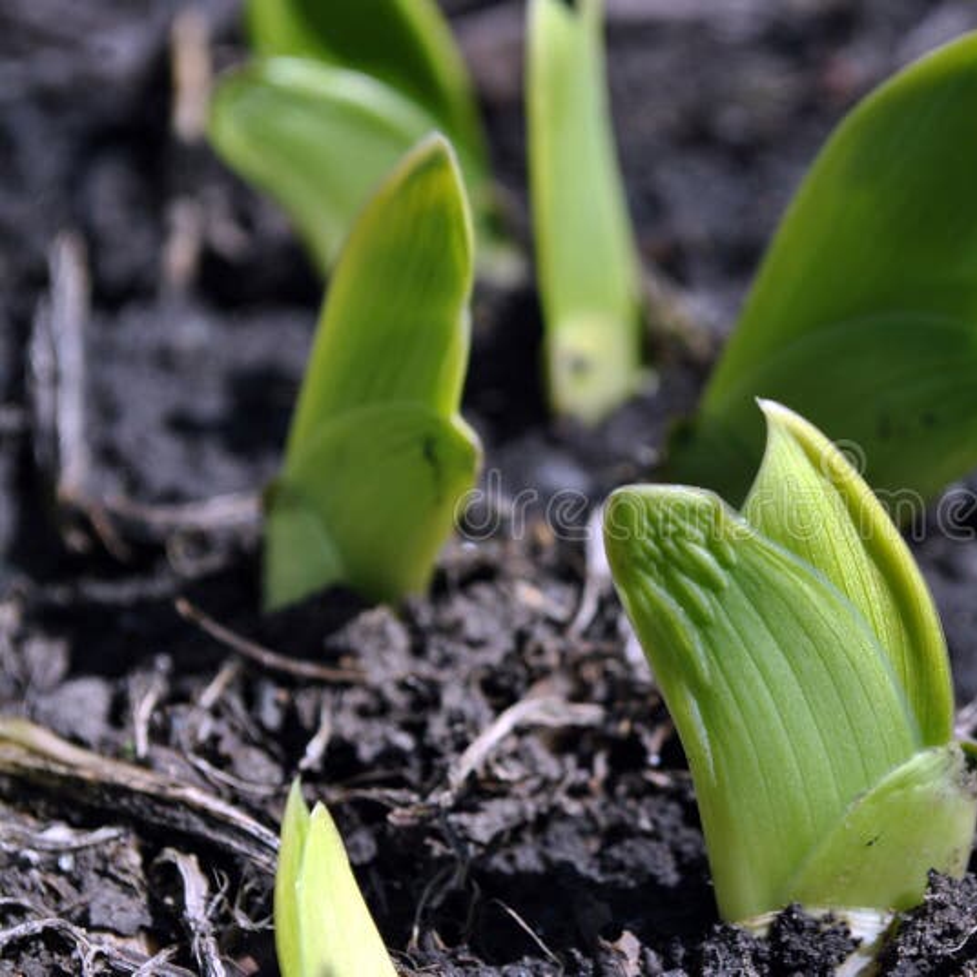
Compare the green sprout at (801, 682) with the point at (367, 556): which one is closer to the camera?
=> the green sprout at (801, 682)
What is the distance between the camera and the pointed green leaf at (903, 276), in mm?
=> 259 millimeters
What is the depth value of the point at (846, 298), in mm?
=> 263 millimeters
Estimate how far from the lens the point at (44, 602) is. [mm]
=> 295 millimeters
Guess how far the point at (115, 622) is from the lens. [mm]
=> 291 millimeters
Next, the distance between the pointed green leaf at (903, 276) and the green sprout at (801, 682). [mm]
=> 55 millimeters
